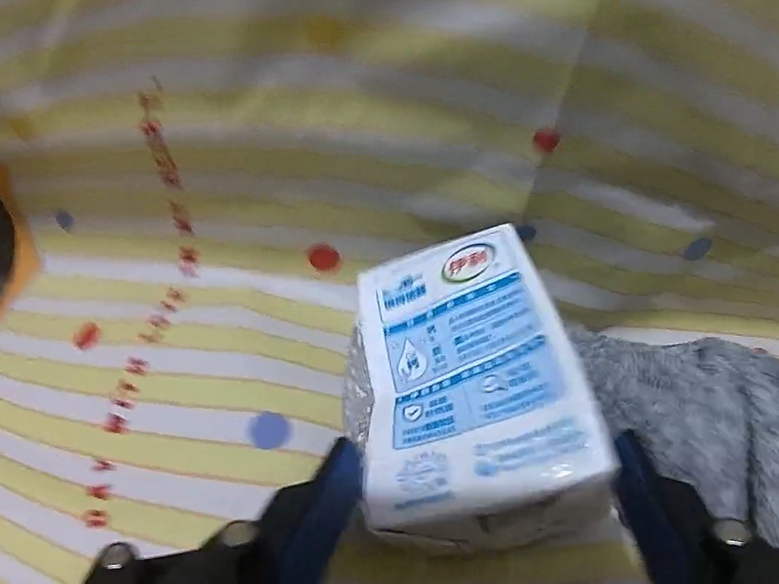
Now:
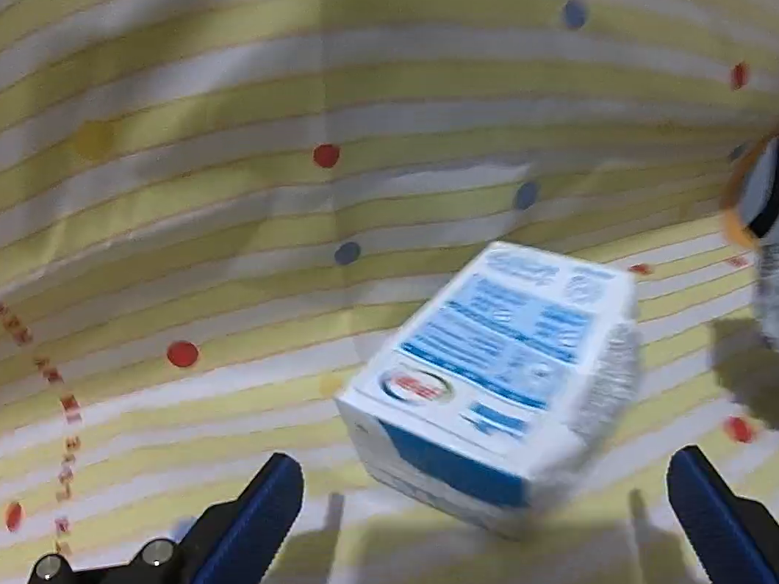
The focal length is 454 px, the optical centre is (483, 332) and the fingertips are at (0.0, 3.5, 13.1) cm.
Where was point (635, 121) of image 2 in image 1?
out of view
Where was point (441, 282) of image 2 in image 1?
[593, 294]
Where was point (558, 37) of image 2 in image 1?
out of view
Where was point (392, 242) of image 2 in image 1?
[568, 241]
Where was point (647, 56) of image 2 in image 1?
out of view
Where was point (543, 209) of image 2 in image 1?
[706, 267]
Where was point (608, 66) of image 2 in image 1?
out of view
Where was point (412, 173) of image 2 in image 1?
[612, 188]
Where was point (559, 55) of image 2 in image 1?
[778, 139]
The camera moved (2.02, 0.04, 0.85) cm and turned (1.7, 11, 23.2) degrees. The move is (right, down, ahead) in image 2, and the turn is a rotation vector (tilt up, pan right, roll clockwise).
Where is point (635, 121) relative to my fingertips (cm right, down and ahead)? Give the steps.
Same point in image 1: out of view, so can't triangulate
Depth ≈ 18.6 cm
Right of the camera ≈ 7.0 cm
Down from the camera ≈ -9.8 cm
From the fingertips = (right, down, depth) - fingertips = (7.0, -9.8, 18.6) - (0.0, 3.5, 13.1) = (7.0, -13.3, 5.5) cm
Between the fingers? no
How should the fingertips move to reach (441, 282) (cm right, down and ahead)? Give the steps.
Same point in image 1: (593, 294)
Lens distortion: small
Without the rotation = (593, 294) rotated by (-1.7, -11, -23.2) degrees = (486, 286)
Shift in x = 486 - 441 = 45 px
Pixels from centre = 486 - 483 = 3 px
Depth = (focal length · move right - pixels from centre · move ahead) / shift = (454 · 2.02 - 3 · 0.85) / 45 = (917.08 - 2.55) / 45 = 914.53 / 45 = 20.3 cm
Right of the camera = (x - centre x) · depth / focal length = (441 - 483) · 20.3 / 454 = -1.9 cm
Down from the camera = (y - centre y) · depth / focal length = (282 - 332) · 20.3 / 454 = -2.2 cm
From the fingertips = (right, down, depth) - fingertips = (-1.9, -2.2, 20.3) - (0.0, 3.5, 13.1) = (-1.9, -5.7, 7.2) cm
Between the fingers? no
